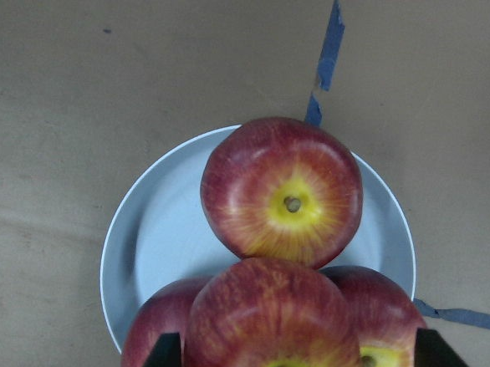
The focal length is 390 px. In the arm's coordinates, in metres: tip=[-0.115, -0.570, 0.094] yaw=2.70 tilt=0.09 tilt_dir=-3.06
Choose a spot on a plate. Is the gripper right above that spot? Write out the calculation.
Plate: pixel (161, 242)
Where the gripper would land: (295, 341)
Error right in the picture ≈ -0.069 m
Error up in the picture ≈ 0.031 m
Picture right, in the arm's axes = (cos(yaw), sin(yaw)) = (cos(2.70), sin(2.70)) = (-0.904, 0.427)
Picture up, in the arm's axes = (-sin(yaw), cos(yaw)) = (-0.427, -0.904)
Move = error right * picture right + error up * picture up = -0.069 * (-0.904, 0.427) + 0.031 * (-0.427, -0.904) = (0.049, -0.057) m
Target = tip + move = (-0.115, -0.570) + (0.049, -0.057) = (-0.066, -0.627) m
Distance to move = sqrt(0.049^2 + (-0.057)^2) = 0.075 m
Lined up (within 0.02 m)? 0.075 >= 0.02, so no
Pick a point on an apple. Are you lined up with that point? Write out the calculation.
Apple: pixel (280, 186)
Where the gripper would land: (295, 341)
Error right in the picture ≈ -0.004 m
Error up in the picture ≈ 0.065 m
Picture right, in the arm's axes = (cos(yaw), sin(yaw)) = (cos(2.70), sin(2.70)) = (-0.904, 0.427)
Picture up, in the arm's axes = (-sin(yaw), cos(yaw)) = (-0.427, -0.904)
Move = error right * picture right + error up * picture up = -0.004 * (-0.904, 0.427) + 0.065 * (-0.427, -0.904) = (-0.024, -0.060) m
Target = tip + move = (-0.115, -0.570) + (-0.024, -0.060) = (-0.139, -0.630) m
Distance to move = sqrt((-0.024)^2 + (-0.060)^2) = 0.065 m
Lined up (within 0.02 m)? 0.065 >= 0.02, so no
